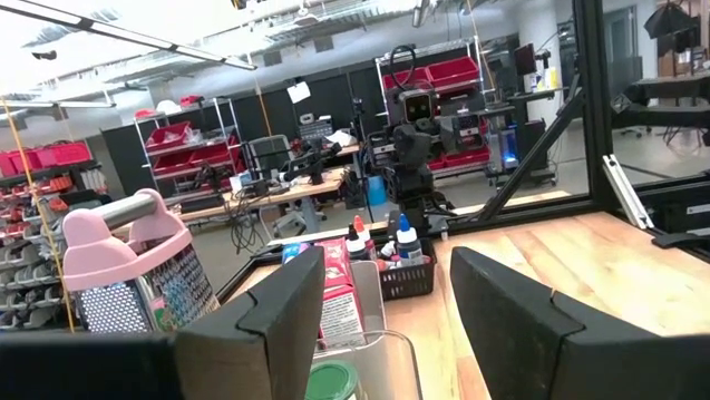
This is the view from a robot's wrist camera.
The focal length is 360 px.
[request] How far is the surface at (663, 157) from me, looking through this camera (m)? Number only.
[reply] 3.796
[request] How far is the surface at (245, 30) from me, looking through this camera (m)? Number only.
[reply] 4.465
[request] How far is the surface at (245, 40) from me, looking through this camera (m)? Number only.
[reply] 4.486
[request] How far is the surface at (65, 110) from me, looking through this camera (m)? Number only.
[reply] 4.808
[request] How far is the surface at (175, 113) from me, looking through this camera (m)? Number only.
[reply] 4.792
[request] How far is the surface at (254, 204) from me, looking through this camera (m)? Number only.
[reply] 2.125
